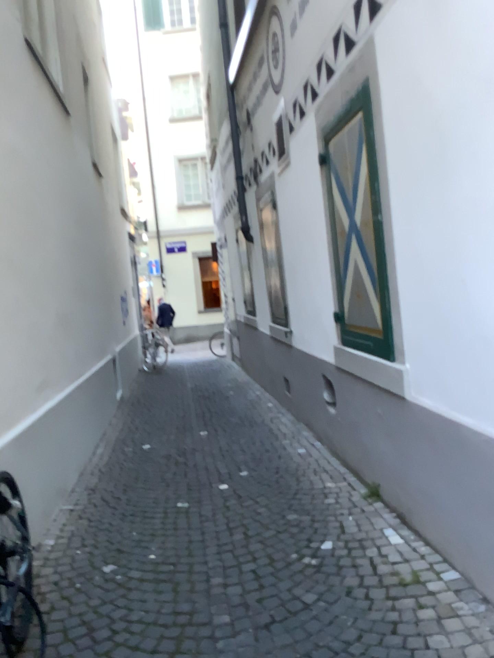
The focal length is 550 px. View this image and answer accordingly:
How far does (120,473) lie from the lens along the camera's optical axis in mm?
4422

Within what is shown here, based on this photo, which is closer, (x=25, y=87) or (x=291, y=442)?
(x=25, y=87)

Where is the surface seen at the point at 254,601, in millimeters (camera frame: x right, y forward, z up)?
(40, 2443, -1252)

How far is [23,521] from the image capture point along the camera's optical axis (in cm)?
191

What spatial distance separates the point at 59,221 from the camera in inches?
185

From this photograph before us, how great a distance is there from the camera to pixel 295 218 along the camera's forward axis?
15.7 ft

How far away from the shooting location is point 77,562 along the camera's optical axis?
2920 mm

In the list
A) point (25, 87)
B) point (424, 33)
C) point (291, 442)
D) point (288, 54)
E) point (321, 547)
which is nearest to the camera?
point (424, 33)

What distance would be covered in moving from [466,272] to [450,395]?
59 centimetres

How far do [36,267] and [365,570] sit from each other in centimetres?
285

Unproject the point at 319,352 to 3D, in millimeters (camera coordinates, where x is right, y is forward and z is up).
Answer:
(580, 4328, -241)

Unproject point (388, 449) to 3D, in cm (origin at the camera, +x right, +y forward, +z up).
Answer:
(83, 318, -75)

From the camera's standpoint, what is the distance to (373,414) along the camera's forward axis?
340 centimetres

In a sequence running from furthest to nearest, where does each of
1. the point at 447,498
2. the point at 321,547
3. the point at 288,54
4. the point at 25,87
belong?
the point at 288,54 → the point at 25,87 → the point at 321,547 → the point at 447,498

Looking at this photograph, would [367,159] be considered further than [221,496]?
No

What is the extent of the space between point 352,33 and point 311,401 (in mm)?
3021

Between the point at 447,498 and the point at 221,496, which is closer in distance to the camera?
the point at 447,498

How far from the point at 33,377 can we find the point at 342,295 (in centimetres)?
213

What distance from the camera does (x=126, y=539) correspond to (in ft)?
10.4

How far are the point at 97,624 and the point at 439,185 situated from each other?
235cm

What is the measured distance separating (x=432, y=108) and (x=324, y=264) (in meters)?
1.92

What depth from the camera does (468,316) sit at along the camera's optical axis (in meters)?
2.14

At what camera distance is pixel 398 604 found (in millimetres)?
2270
